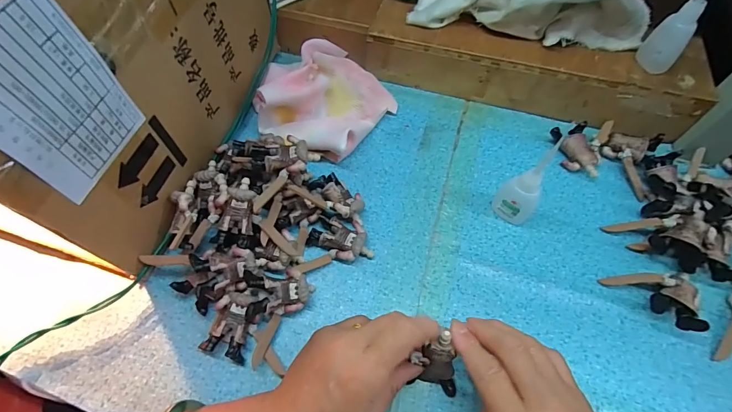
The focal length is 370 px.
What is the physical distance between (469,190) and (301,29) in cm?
29.8

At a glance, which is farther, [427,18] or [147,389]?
[427,18]

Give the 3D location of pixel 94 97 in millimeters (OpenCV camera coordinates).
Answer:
(-174, -70, 230)

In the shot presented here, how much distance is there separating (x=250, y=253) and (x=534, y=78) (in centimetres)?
34.3

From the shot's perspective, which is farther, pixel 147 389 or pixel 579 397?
pixel 147 389

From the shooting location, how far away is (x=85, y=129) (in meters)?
0.230

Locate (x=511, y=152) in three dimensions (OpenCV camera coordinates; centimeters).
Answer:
(15.5, -5.7, 41.1)

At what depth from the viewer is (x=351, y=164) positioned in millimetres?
400

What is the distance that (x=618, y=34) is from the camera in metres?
0.405

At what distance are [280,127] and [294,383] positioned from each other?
10.39 inches

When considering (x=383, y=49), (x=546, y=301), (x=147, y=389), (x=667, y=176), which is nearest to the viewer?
(x=147, y=389)

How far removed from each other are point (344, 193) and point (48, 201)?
226mm

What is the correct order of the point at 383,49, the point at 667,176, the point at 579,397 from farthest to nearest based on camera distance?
the point at 383,49 → the point at 667,176 → the point at 579,397

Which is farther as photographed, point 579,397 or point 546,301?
point 546,301

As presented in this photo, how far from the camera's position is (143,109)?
273mm

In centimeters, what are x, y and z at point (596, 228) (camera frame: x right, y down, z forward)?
(21.8, 2.1, 36.9)

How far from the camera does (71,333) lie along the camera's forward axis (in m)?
0.304

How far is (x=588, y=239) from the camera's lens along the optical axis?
14.27 inches

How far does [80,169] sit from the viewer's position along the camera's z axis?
9.25 inches

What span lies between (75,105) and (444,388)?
1.057 feet

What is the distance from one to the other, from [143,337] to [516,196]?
346mm

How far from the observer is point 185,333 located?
0.309 m

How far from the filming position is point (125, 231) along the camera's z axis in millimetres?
289
